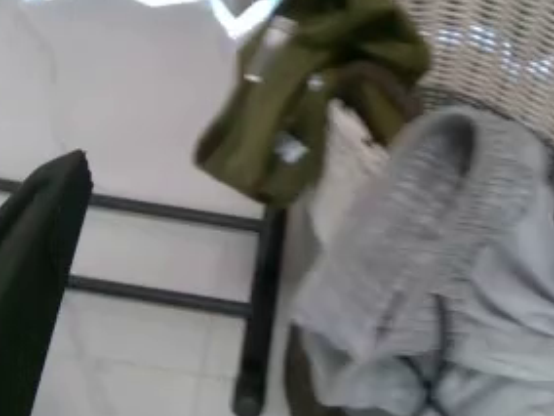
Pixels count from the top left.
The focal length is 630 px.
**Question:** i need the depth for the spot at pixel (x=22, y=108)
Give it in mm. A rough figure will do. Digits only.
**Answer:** 1032

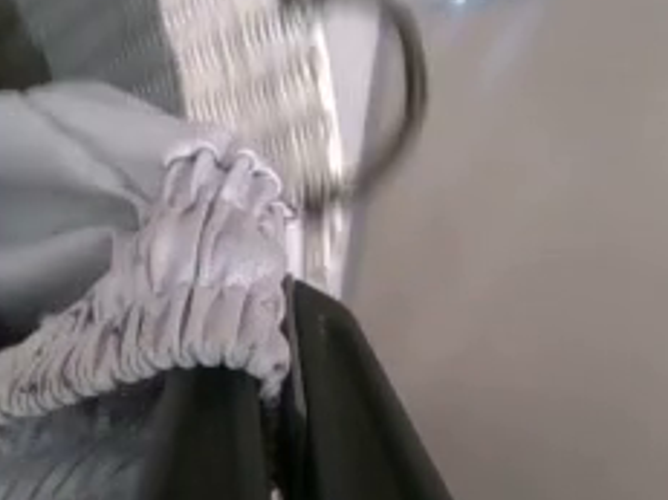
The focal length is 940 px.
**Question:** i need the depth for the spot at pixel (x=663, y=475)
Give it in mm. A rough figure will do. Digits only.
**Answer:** 1034

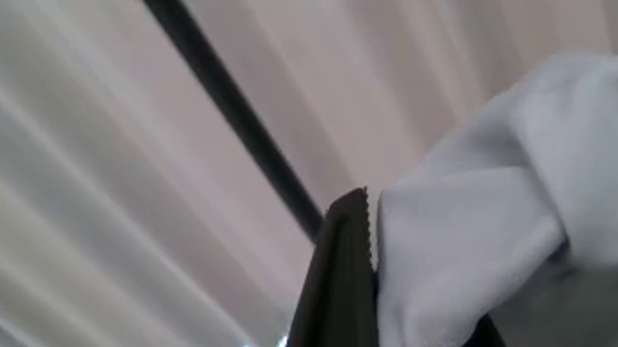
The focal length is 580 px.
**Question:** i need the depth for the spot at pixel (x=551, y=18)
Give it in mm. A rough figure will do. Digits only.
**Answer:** 1001

